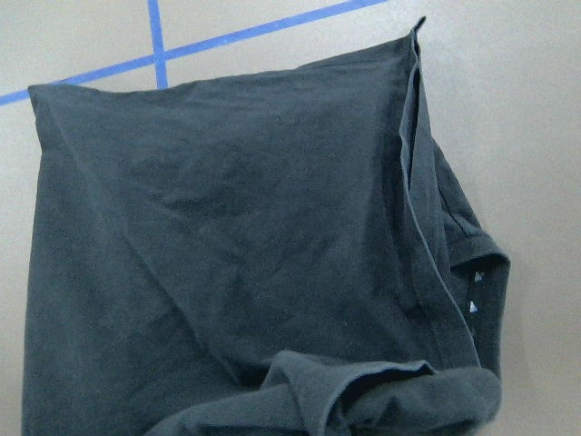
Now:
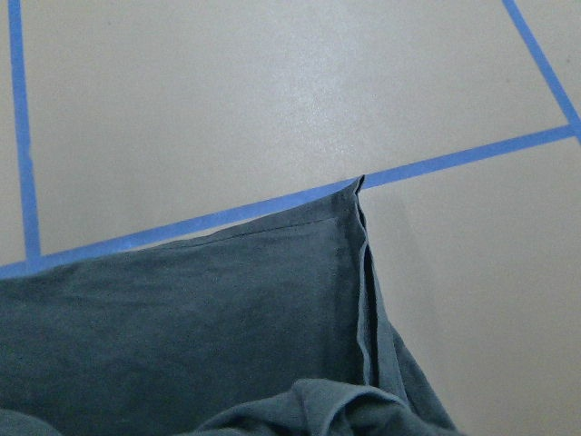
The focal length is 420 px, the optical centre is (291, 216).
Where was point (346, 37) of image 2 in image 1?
out of view
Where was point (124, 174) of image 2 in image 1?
out of view
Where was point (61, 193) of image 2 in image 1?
[177, 8]
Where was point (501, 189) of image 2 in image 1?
out of view
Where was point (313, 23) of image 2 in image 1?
out of view
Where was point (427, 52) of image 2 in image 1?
out of view
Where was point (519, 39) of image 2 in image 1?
out of view
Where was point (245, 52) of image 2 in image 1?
out of view
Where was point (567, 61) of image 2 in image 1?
out of view
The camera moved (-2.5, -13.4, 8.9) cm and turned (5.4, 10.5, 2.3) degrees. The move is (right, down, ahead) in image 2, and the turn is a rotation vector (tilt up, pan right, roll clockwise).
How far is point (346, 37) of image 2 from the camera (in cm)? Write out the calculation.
Match in image 1: out of view, so can't triangulate
Depth ≈ 33.6 cm
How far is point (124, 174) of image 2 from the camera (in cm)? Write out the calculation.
Match in image 1: out of view, so can't triangulate
Depth ≈ 29.4 cm
